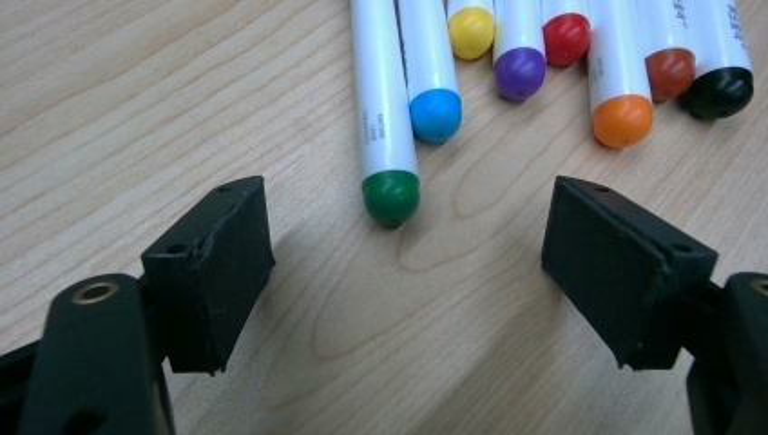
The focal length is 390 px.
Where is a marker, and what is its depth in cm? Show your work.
Pixel: (388, 147)
Endpoints: (357, 114), (407, 110)
Span in pixels = sqrt((407 - 357)^2 + (114 - 110)^2) = 50 px
True span: about 1.4 cm
Distance = focal length * true span / span in pixels = 390 * 1.4 / 50 = 10.9 cm
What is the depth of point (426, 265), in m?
0.10
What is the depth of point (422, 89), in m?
0.11
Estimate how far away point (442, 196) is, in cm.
11.1
